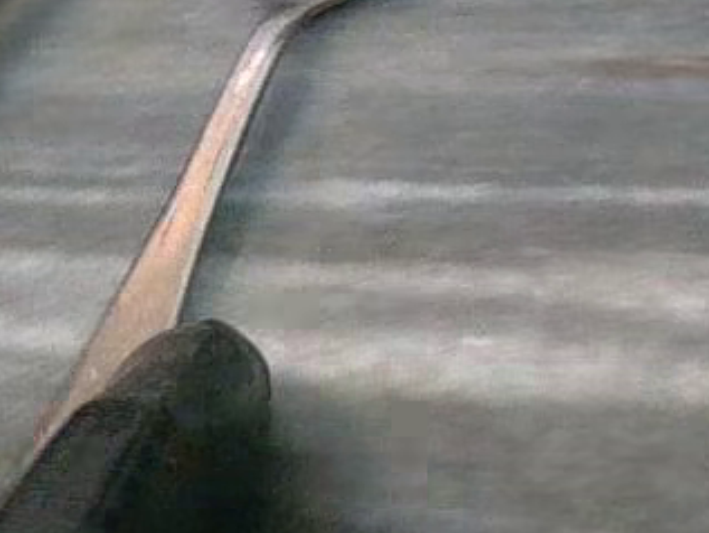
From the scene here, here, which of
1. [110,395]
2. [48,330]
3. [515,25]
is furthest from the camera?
[515,25]

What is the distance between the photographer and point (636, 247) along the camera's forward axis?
0.107 metres

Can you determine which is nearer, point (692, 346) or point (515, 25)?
point (692, 346)

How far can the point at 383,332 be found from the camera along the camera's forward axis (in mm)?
105

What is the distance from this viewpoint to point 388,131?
12.4 cm

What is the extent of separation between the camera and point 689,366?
97 mm

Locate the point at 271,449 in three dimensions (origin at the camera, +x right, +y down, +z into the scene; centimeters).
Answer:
(-0.9, 2.0, 9.8)

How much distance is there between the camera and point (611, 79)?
125mm

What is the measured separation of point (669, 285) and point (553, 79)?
3.8cm

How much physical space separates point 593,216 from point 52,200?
0.070 metres

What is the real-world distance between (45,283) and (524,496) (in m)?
0.064

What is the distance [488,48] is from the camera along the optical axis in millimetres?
131

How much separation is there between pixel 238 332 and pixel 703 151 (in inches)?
2.51

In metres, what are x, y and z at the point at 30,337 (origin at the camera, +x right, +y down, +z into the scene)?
(-0.038, 0.008, 0.111)

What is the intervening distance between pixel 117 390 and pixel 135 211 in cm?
3.9

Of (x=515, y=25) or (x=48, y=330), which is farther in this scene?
(x=515, y=25)

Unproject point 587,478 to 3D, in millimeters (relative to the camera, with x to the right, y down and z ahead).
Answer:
(24, 22, 91)

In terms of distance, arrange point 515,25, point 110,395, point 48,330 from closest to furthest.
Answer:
point 110,395
point 48,330
point 515,25

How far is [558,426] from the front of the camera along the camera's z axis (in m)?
0.095

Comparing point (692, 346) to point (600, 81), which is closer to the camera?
point (692, 346)

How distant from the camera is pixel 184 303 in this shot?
0.111 m

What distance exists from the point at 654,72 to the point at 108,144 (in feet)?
0.250

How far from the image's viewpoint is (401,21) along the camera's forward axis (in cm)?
13.7
